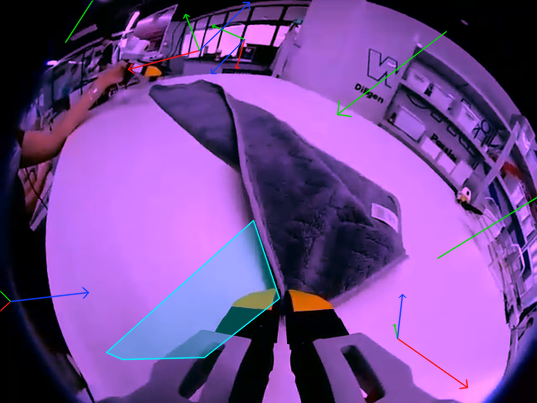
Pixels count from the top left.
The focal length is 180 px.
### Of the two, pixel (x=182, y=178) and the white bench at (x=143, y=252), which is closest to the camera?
The white bench at (x=143, y=252)

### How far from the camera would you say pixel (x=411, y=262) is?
182 millimeters

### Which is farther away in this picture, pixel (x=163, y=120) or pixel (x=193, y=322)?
Pixel (x=163, y=120)

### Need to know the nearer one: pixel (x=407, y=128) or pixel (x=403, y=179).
Pixel (x=403, y=179)

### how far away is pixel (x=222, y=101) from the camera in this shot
336 millimeters

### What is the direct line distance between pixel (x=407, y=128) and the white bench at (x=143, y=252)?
2397 millimeters

